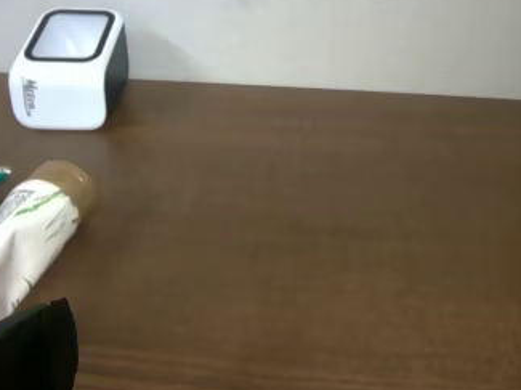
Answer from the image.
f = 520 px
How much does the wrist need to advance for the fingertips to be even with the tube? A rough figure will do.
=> Looks like 198 millimeters.
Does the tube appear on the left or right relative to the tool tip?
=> Left.
